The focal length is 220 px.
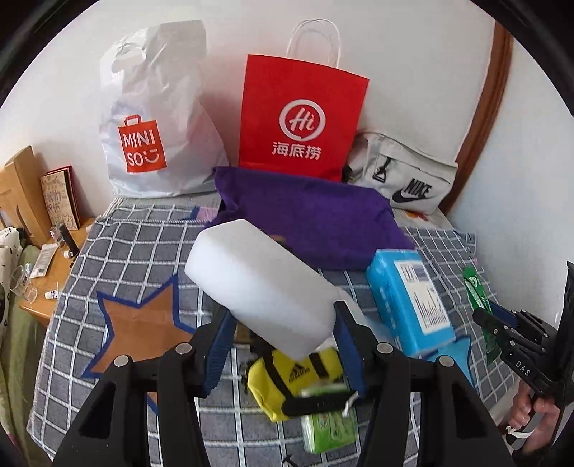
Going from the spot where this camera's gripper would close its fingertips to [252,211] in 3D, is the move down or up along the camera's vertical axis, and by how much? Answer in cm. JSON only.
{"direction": "up", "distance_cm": 10.2}

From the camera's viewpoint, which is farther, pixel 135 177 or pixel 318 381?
pixel 135 177

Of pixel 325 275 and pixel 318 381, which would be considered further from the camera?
pixel 325 275

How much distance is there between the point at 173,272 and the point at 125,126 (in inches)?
9.78

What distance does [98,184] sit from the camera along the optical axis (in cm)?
47.5

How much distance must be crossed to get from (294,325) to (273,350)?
0.397ft

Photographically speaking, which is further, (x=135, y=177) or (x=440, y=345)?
(x=135, y=177)

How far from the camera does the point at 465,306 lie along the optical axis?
0.32 m

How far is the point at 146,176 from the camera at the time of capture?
0.32 m

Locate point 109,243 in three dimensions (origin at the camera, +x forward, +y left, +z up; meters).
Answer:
(0.279, 0.285, 0.010)

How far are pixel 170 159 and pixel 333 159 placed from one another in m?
0.32

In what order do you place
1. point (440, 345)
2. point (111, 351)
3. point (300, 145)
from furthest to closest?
point (300, 145)
point (440, 345)
point (111, 351)

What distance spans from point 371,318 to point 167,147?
399mm

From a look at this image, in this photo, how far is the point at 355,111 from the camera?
347 mm

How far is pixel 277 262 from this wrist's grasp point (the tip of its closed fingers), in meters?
0.03

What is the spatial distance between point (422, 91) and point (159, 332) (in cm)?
77.2

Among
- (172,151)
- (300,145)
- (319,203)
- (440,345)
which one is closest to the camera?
(440,345)

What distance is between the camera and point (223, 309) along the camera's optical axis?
10.4 centimetres

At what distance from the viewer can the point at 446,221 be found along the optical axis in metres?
0.55

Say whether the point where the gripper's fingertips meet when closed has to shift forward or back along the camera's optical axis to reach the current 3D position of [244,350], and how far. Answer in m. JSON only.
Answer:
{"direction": "forward", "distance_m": 0.100}

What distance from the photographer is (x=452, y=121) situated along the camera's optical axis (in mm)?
455

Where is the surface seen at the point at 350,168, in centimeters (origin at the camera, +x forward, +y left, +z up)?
(46.5, -15.4, 18.6)

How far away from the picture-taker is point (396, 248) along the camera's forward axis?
0.37m

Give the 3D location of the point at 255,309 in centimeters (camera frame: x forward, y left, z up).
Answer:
(10.4, 1.3, -2.9)

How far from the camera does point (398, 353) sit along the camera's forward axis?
69 mm

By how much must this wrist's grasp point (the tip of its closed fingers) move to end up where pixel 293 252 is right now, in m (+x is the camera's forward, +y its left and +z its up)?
(0.168, -0.014, 0.031)

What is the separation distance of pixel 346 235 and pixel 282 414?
31.0 cm
